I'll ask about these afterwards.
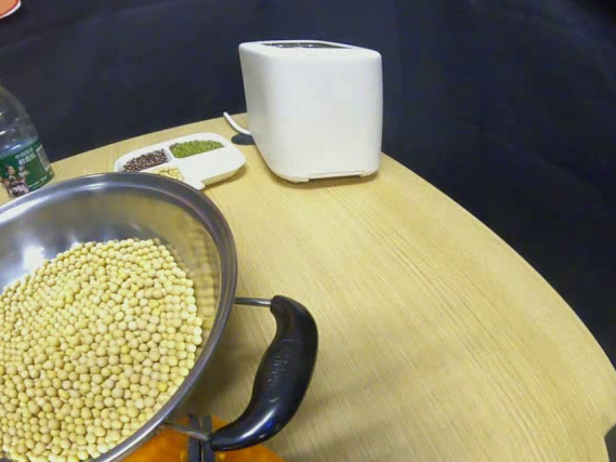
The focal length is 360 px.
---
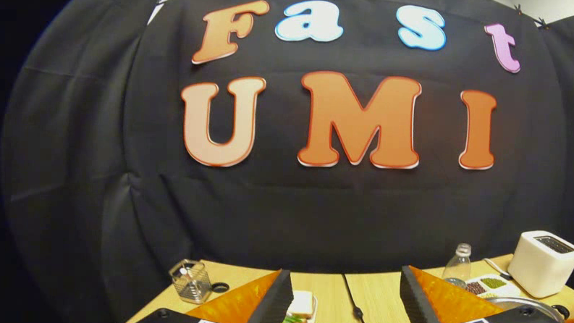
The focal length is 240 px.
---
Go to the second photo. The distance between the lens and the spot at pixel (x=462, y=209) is 55.5 centimeters.
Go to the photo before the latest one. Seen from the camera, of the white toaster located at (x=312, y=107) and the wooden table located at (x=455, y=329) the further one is the white toaster.
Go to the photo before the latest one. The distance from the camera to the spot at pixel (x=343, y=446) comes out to 14.9 centimeters.
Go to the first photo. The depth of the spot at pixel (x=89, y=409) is 13.5 centimeters.
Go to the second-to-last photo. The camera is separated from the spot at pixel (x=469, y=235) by 30.7 centimeters.
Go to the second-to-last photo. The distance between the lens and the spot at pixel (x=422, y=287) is 25.1 centimeters.
